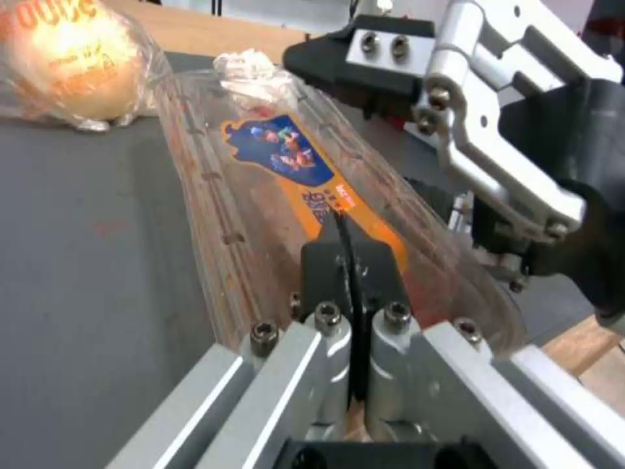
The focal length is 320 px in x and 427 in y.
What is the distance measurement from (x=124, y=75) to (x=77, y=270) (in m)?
0.124

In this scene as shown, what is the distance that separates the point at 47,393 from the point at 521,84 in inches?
6.65

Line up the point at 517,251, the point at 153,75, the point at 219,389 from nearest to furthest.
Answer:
the point at 219,389 → the point at 517,251 → the point at 153,75

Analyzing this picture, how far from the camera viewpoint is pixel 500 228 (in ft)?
0.384

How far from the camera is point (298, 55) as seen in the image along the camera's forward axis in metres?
0.123

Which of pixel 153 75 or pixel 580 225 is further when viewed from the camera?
pixel 153 75

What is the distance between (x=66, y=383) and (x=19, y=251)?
2.50 inches

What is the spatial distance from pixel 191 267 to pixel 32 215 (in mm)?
80

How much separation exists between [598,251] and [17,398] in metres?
0.188

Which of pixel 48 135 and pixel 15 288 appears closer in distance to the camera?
pixel 15 288

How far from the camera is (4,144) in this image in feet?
0.599

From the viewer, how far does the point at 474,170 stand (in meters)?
0.092

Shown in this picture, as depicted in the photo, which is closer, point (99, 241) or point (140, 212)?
point (99, 241)

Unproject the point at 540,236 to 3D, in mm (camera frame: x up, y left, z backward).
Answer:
(0, -72, -99)

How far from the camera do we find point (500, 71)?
92mm

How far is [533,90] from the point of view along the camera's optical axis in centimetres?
9.9

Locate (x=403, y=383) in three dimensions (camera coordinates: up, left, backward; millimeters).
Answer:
(-30, -25, -87)

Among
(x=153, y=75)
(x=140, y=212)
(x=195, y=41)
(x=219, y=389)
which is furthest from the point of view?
(x=195, y=41)

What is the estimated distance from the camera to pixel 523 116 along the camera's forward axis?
10.2cm

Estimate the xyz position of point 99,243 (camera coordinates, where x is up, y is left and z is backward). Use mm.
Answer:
(-3, 101, -149)

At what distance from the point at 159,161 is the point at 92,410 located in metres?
0.137

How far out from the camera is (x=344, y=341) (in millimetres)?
87

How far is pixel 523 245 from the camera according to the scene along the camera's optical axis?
0.116m
